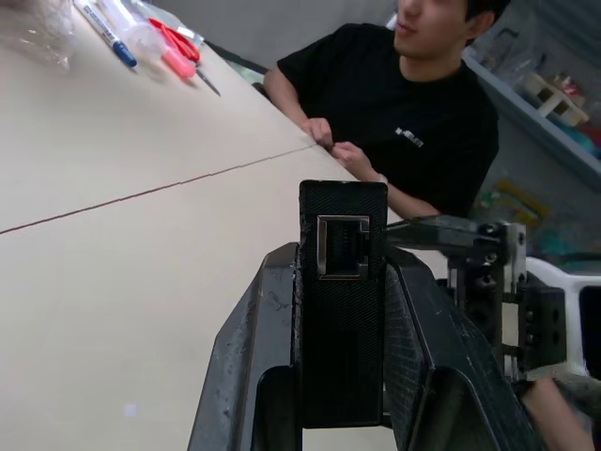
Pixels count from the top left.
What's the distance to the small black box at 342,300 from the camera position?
Approximately 3.4 in

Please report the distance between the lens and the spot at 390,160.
Approximately 32.7 in

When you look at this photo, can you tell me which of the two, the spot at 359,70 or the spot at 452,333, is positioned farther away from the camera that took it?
The spot at 359,70

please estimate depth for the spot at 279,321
Approximately 2.6 in

